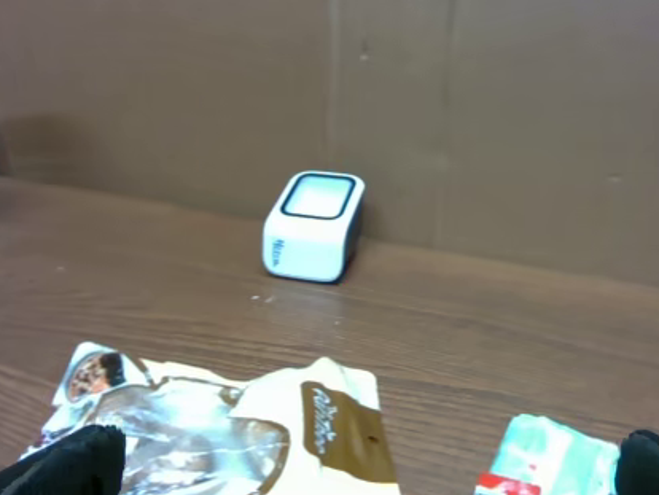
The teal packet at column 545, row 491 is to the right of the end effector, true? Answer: yes
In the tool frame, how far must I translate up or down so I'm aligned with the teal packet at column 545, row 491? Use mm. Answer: 161 millimetres down
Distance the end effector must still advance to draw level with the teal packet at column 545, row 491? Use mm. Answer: 136 millimetres
